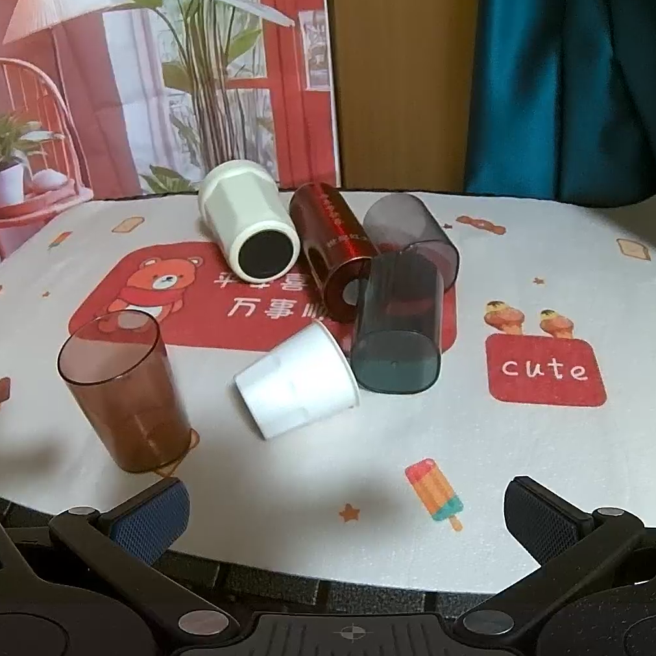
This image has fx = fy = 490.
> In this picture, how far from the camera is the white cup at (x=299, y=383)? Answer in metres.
The depth is 0.295 metres.
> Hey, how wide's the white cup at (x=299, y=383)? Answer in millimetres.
Roughly 67 millimetres.
